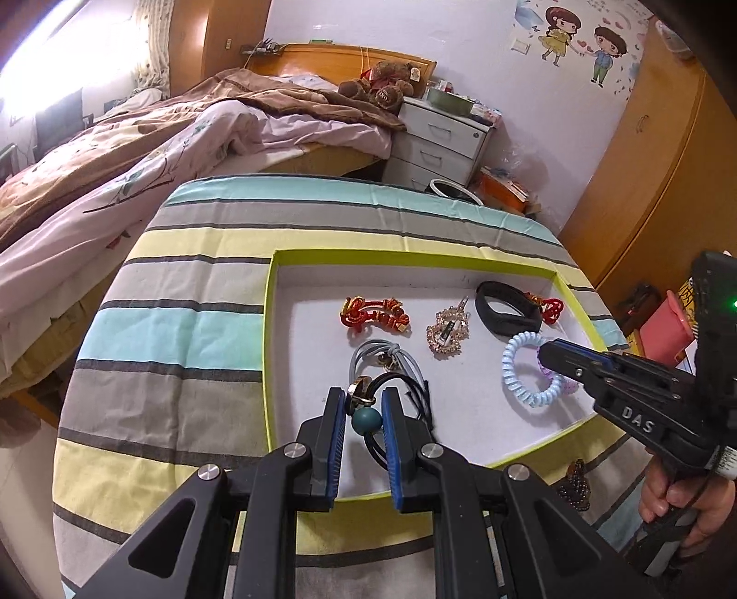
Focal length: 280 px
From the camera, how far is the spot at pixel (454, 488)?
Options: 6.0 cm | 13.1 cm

6.0 cm

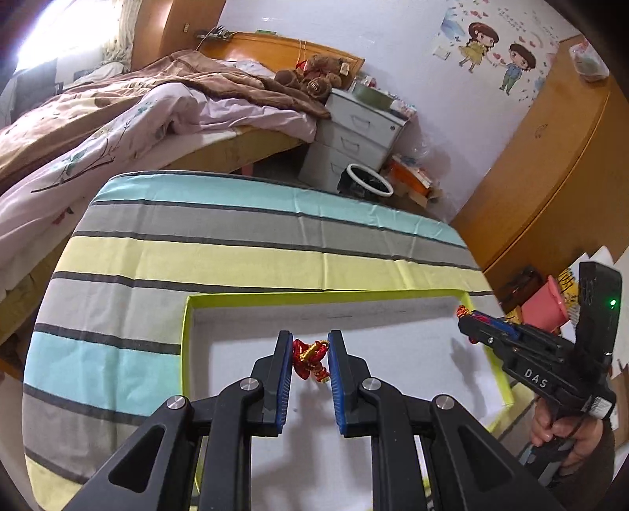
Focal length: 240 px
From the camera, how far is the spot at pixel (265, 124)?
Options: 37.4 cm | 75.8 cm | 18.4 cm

75.8 cm

